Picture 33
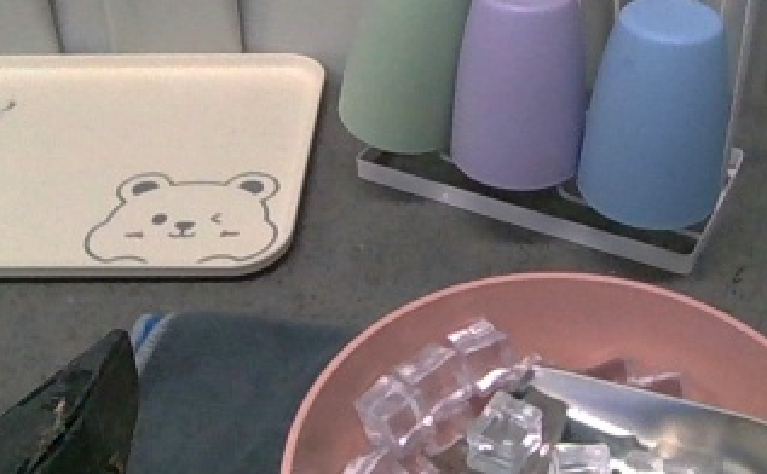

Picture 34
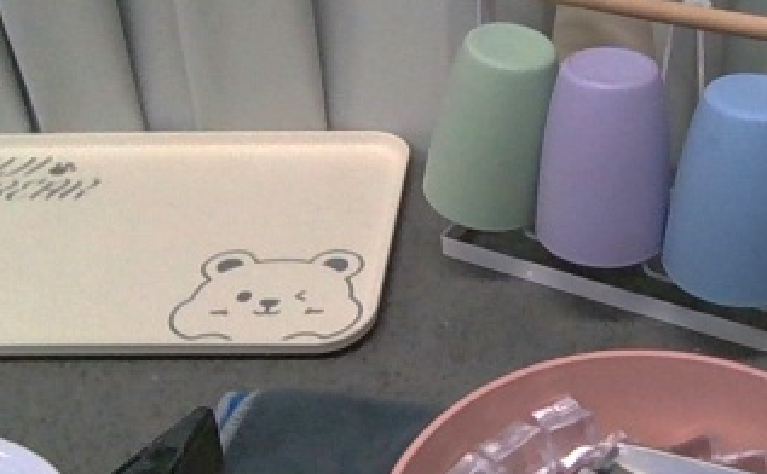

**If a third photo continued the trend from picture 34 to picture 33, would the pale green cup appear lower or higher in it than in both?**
higher

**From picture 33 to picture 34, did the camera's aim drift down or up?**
up

